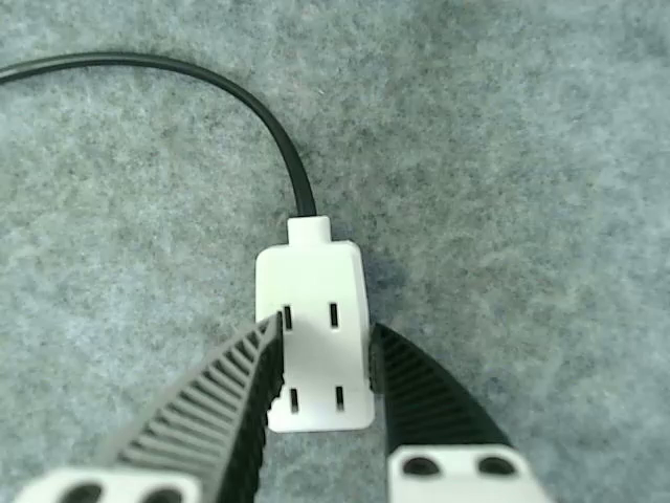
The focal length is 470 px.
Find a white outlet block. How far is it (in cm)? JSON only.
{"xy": [313, 276], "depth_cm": 12.2}
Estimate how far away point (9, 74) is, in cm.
12.9
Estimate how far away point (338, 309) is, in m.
0.12
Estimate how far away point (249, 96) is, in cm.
13.3
